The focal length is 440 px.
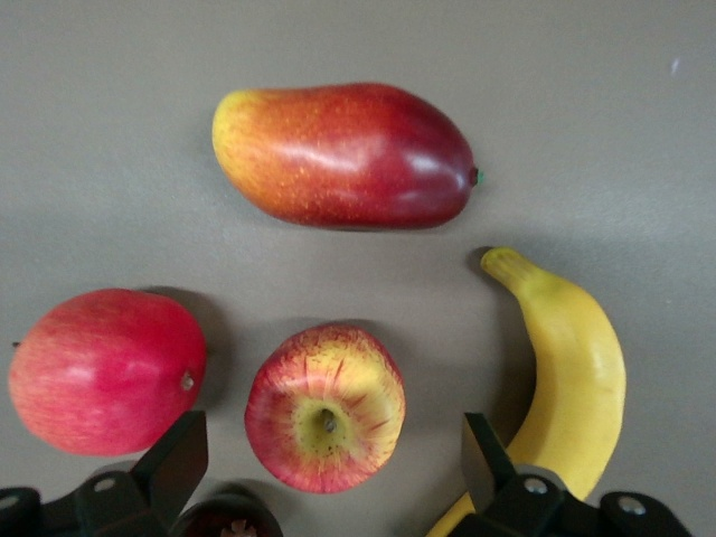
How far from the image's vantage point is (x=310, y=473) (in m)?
0.18

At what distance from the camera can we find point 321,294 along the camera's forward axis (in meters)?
0.24

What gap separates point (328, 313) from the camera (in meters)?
0.24

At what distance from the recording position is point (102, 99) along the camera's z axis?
230 millimetres

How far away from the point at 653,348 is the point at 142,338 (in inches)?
10.33

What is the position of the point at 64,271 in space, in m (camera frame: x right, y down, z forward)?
(-0.165, -0.001, 0.238)

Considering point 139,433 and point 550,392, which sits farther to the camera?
point 550,392

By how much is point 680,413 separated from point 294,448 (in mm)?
218

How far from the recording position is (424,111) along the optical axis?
18.3cm

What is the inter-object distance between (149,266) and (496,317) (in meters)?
0.19

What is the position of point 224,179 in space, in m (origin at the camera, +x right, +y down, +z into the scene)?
(-0.074, -0.051, 0.233)

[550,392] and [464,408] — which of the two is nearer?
[550,392]

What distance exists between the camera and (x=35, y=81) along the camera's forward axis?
0.751 ft

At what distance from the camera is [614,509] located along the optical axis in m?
0.10

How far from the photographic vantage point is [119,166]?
0.23m

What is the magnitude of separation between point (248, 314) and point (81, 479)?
14.0 cm

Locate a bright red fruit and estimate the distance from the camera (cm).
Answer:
(106, 370), 17.3 cm

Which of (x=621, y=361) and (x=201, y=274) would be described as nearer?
(x=621, y=361)

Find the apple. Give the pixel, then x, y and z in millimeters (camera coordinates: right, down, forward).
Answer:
(326,408), at (-15, 59, 188)
